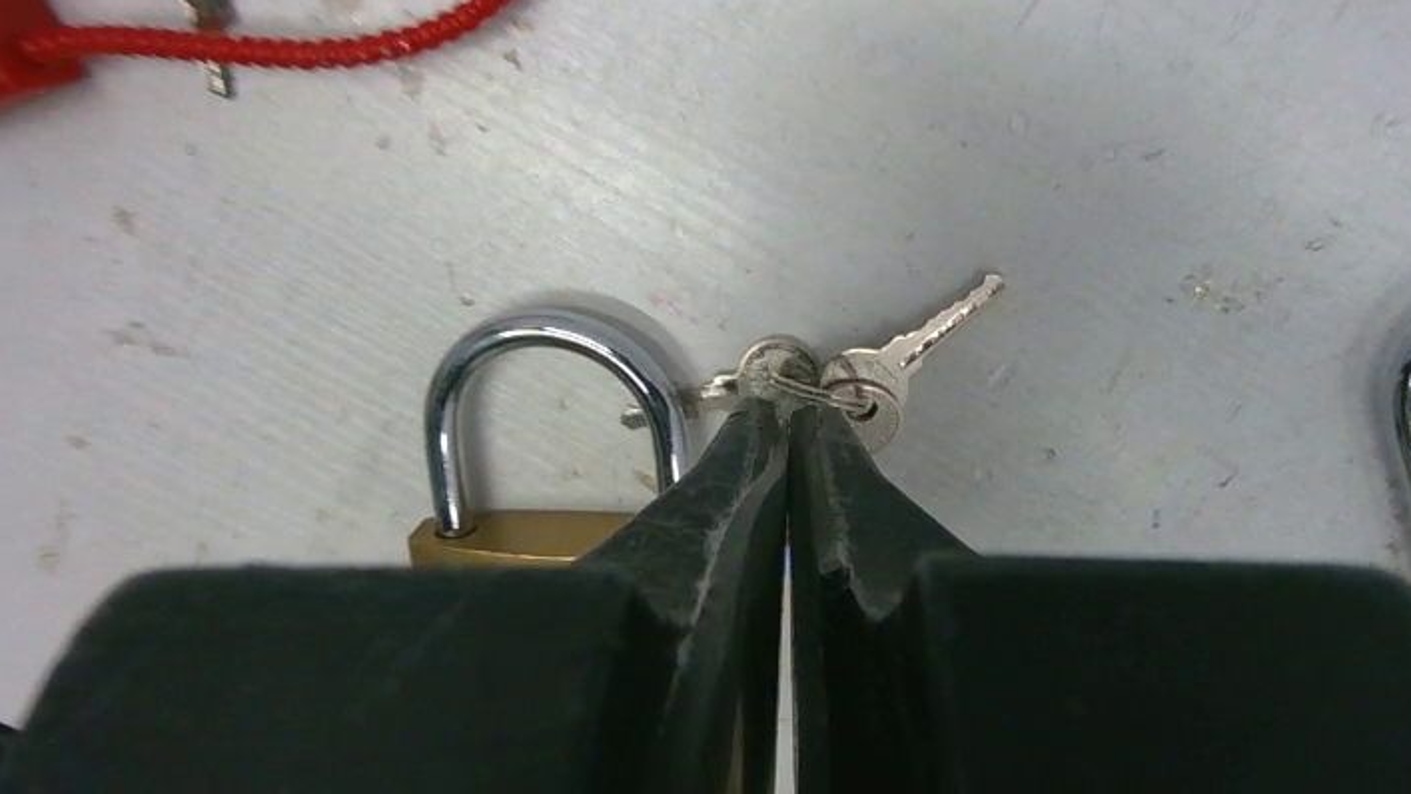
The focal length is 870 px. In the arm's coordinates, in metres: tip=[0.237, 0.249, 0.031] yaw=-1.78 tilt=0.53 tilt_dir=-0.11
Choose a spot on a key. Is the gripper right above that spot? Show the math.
Key: at (865, 374)
Where the gripper would land: (797, 354)
Offset right in the picture ≈ 0.013 m
Offset up in the picture ≈ -0.004 m
Picture right, in the arm's axes = (cos(yaw), sin(yaw)) = (cos(-1.78), sin(-1.78)) = (-0.208, -0.978)
Picture up, in the arm's axes = (-sin(yaw), cos(yaw)) = (0.978, -0.208)
Move = offset right × picture right + offset up × picture up = 0.013 × (-0.208, -0.978) + (-0.004) × (0.978, -0.208) = (-0.007, -0.012) m
New position = tip + move = (0.237, 0.249) + (-0.007, -0.012) = (0.230, 0.237) m
Distance to move = √((-0.007)² + (-0.012)²) = 0.014 m
Lined up (within 0.02 m)? 0.014 < 0.02, so yes
